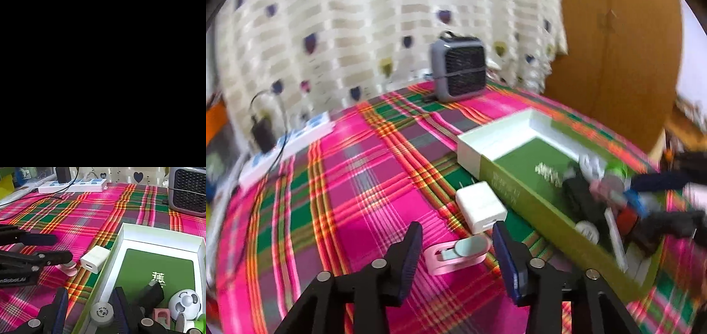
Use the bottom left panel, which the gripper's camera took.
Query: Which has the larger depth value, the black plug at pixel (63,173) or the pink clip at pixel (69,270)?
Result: The black plug.
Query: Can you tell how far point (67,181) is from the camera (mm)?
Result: 542 mm.
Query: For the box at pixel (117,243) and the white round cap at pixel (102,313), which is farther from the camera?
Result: The box.
